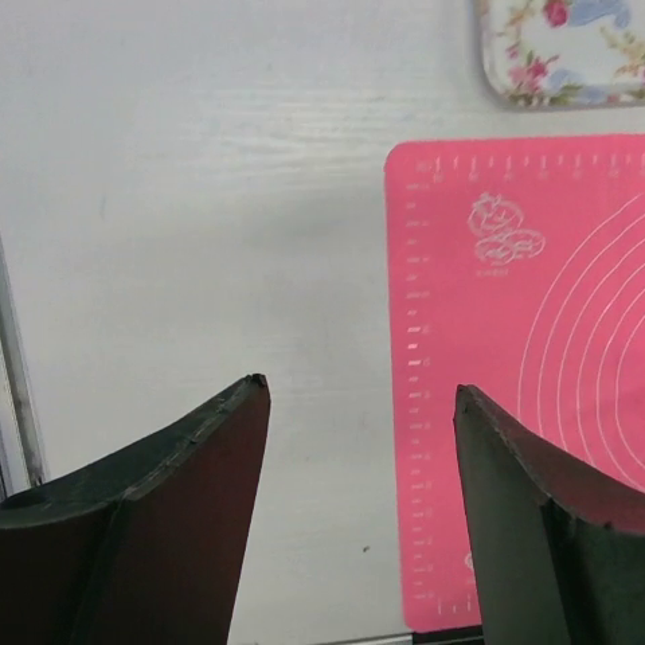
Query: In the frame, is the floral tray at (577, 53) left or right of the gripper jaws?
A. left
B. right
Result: B
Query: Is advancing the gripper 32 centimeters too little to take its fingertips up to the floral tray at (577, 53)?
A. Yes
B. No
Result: B
